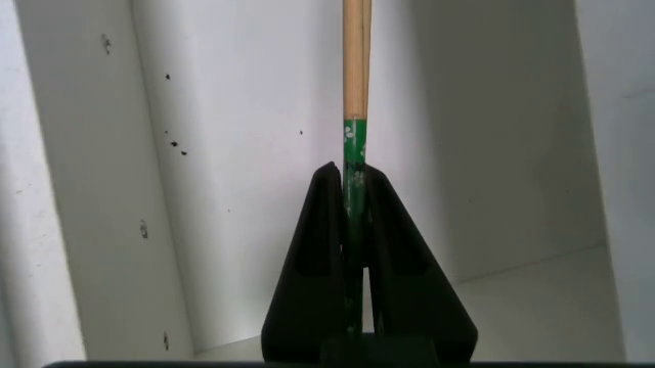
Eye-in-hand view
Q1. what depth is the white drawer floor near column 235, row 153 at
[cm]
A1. 22.1

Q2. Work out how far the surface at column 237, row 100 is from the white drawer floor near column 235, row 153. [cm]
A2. 3.5

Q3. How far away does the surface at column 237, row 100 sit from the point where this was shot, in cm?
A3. 21.6

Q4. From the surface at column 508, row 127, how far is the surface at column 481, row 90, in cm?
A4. 3.3

